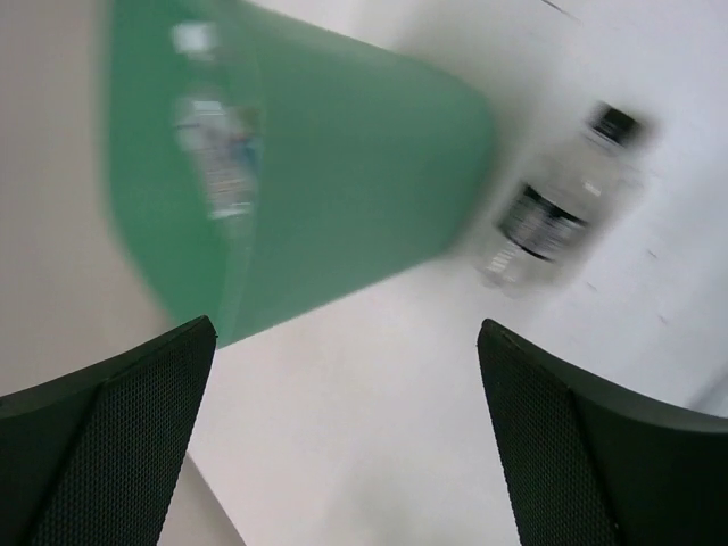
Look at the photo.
What is the depth value of the bottle @ (570, 181)?
approx. 31.0 cm
What is the depth value of the black cap?
approx. 29.8 cm
What is the depth value of the dark label @ (542, 228)?
approx. 32.5 cm
How wide must the gripper open to fit around the bottle @ (570, 181)?
approx. 5.7 cm
Along whichever side is longest, how long is the black cap?
approx. 2.8 cm
How far does the bottle @ (570, 181) extend at its longest?
approx. 15.2 cm
Width of the dark label @ (542, 228) please.
approx. 5.1 cm
